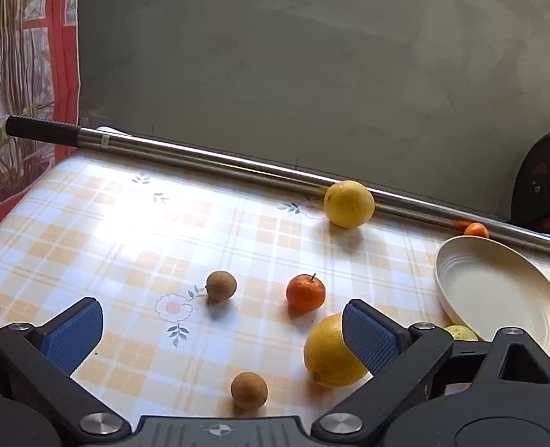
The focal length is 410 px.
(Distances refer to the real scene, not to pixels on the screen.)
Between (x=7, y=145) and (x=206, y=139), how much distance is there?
920 millimetres

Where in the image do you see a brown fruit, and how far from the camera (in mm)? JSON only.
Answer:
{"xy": [249, 389], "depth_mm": 267}

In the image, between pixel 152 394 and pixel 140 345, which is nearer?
pixel 152 394

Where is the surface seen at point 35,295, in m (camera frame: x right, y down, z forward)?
(-0.203, 0.064, 0.303)

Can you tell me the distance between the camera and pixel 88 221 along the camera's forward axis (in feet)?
1.291

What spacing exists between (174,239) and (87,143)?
21.5 centimetres

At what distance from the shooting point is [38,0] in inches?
24.99

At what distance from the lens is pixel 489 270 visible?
46.9 centimetres

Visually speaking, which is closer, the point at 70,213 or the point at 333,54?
the point at 70,213

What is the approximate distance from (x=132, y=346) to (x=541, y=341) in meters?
0.427

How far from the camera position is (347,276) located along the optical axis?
41.6cm

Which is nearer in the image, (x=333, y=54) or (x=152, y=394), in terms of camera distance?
(x=152, y=394)

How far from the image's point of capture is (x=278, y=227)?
0.459m

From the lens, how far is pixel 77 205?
1.339ft

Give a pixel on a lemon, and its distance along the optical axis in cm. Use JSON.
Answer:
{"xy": [328, 350], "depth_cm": 28.2}

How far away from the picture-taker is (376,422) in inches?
2.54

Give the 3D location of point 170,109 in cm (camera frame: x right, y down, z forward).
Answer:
(-39.7, -44.0, 149.9)

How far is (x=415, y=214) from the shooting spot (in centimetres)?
52.3

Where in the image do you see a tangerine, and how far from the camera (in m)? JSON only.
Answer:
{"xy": [306, 293], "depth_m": 0.353}

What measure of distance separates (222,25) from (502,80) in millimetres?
1065
